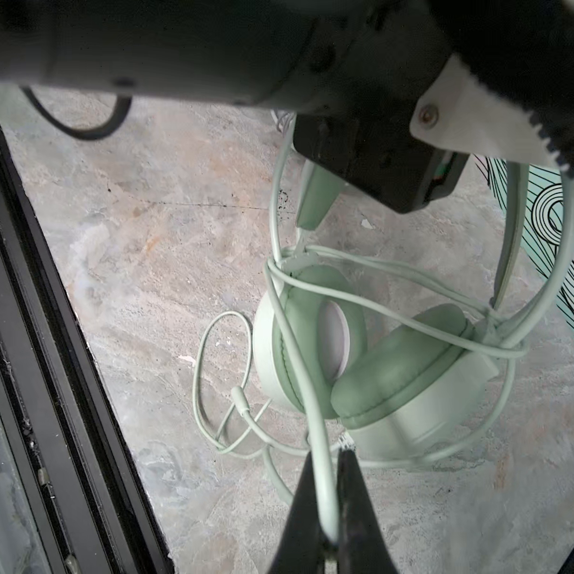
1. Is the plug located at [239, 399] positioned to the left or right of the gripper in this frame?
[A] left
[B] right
[A] left
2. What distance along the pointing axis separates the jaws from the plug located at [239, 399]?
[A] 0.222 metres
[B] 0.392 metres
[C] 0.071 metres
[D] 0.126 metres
[A] 0.222 metres
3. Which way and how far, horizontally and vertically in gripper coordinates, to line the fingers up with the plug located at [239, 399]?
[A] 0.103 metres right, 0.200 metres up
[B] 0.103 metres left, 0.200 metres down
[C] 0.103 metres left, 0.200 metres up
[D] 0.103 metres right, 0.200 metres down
[B] 0.103 metres left, 0.200 metres down
